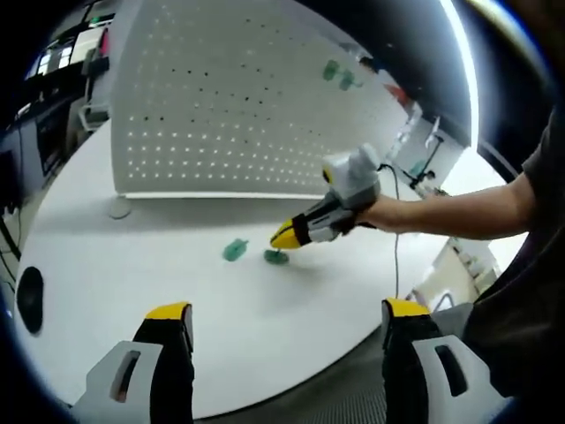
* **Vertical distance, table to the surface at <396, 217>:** 6 inches
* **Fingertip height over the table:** 5 inches
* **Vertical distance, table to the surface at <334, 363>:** 0 inches
